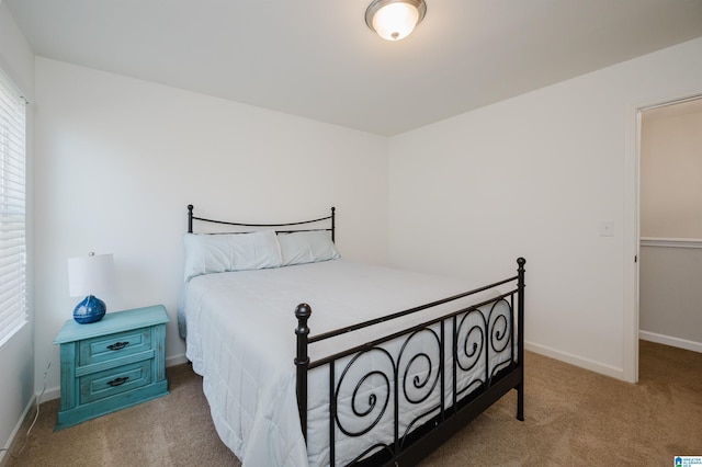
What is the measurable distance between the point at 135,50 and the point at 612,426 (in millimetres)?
3851

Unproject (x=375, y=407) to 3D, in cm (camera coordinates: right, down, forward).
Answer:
(10, 68, 118)

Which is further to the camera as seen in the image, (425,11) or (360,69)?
(360,69)

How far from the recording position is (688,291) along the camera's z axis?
287cm

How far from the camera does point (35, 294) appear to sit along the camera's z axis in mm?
2084

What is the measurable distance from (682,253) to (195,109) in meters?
4.80

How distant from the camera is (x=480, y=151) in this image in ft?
10.4

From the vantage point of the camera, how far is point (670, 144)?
9.95 ft

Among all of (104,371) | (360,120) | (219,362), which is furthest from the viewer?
(360,120)

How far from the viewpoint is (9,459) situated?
1.55 metres

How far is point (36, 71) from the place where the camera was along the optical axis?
2102 millimetres

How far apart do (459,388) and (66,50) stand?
3241 mm

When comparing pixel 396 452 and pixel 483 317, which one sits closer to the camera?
pixel 396 452

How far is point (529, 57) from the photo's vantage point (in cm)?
218

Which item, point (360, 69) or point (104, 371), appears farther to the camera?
point (360, 69)

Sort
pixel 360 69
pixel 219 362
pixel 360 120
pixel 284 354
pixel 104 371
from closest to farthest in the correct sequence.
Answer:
pixel 284 354 → pixel 219 362 → pixel 104 371 → pixel 360 69 → pixel 360 120

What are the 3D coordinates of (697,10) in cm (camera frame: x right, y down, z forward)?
(195, -126, 170)

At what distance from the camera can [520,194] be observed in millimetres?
2902

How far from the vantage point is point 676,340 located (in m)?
2.90

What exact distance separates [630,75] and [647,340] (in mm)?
2581

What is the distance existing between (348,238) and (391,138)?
61.8 inches

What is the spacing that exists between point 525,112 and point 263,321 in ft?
9.62

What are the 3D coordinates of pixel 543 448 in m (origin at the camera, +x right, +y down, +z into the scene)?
(1.02, 1.14, 1.61)
